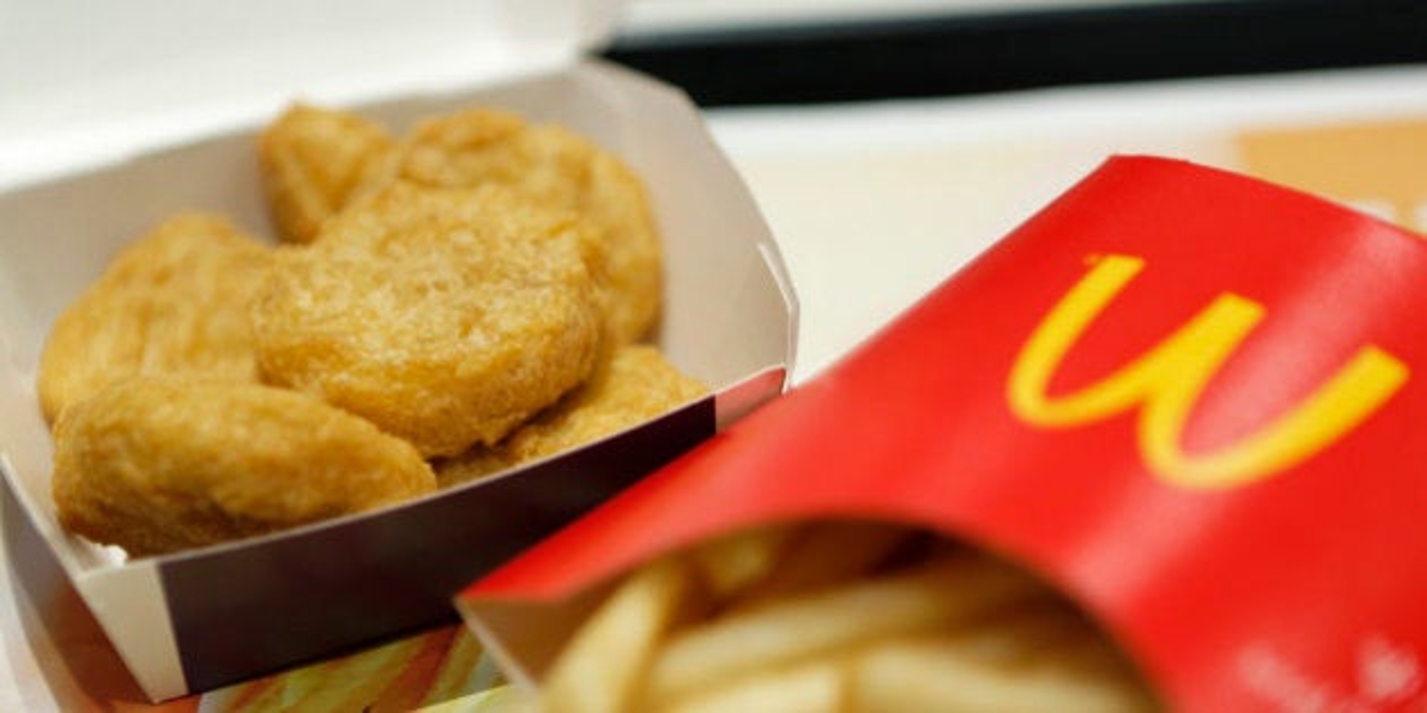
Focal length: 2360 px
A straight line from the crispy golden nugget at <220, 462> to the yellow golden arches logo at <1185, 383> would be 12.5 centimetres long.
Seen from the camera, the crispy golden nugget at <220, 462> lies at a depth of 31.0 centimetres.
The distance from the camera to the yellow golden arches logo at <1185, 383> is 29.5 centimetres.
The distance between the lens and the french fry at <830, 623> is 28.5 centimetres.
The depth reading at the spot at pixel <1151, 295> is 31.1 centimetres.
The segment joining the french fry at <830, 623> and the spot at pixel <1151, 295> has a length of 6.5 centimetres.
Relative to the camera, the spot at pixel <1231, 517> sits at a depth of 28.3 centimetres.
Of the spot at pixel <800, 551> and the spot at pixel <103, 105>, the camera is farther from the spot at pixel <103, 105>.
